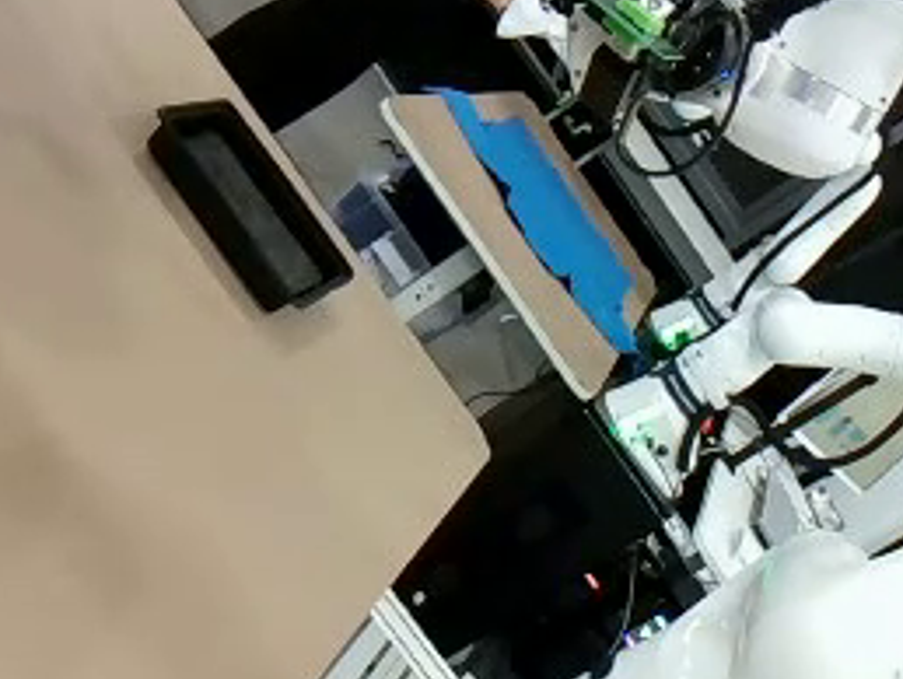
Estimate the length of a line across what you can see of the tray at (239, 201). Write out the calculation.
True span ≈ 19.1 cm
Opposite edges: (176, 106), (315, 300)
Apparent span = √((315 - 176)² + (300 - 106)²) = 239 px
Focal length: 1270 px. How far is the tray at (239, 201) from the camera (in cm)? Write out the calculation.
Depth = focal length · true span / apparent span = 1270 · 19.1 / 239 = 101.5 cm
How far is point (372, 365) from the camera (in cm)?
105.6
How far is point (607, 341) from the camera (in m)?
2.331
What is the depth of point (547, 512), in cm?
215.2
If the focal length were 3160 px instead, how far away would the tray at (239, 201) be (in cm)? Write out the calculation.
Depth = focal length · true span / apparent span = 3160 · 19.1 / 239 = 252.5 cm
